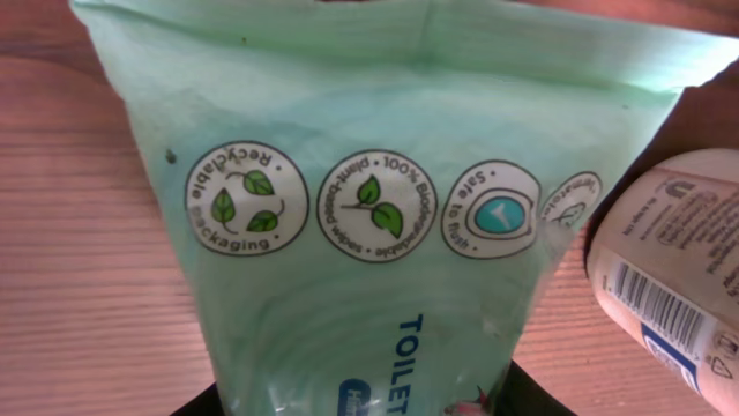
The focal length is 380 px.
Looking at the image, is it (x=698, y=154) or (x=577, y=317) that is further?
(x=577, y=317)

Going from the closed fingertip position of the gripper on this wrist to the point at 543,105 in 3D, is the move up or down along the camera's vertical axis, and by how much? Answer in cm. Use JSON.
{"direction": "up", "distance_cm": 6.2}

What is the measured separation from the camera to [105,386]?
0.383 feet

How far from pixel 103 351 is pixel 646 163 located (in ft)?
0.595

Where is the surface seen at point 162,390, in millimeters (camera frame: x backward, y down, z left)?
(-121, 59, 69)

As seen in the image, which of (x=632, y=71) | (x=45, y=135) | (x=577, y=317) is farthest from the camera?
(x=577, y=317)

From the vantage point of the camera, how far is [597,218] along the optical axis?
0.413ft

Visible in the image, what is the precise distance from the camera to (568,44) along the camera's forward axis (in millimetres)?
102

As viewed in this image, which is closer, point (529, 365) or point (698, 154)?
point (698, 154)

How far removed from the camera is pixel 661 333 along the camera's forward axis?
101mm

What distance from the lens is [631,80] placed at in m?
0.113

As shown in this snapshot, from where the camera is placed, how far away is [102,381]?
0.380 feet

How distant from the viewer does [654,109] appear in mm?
116

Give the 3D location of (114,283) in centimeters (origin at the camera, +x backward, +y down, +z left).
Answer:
(-10.4, 2.1, 7.2)

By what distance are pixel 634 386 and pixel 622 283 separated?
3.52 inches

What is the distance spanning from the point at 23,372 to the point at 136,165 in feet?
0.247

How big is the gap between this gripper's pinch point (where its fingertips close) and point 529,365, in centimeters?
8.7

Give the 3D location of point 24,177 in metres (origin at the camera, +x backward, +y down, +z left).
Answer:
(-0.090, -0.007, 0.084)

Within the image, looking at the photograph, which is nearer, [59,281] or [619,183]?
[59,281]

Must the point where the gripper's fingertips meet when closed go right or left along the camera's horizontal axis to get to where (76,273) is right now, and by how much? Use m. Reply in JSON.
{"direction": "left", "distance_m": 0.080}

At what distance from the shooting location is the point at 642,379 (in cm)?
16.5

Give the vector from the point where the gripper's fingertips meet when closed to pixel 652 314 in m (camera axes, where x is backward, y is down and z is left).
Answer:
(-0.007, -0.004, -0.078)

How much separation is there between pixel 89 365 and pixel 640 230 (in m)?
0.169

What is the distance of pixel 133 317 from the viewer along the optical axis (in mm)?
109

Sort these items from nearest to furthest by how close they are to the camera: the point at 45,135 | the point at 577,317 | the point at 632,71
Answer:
the point at 45,135 → the point at 632,71 → the point at 577,317
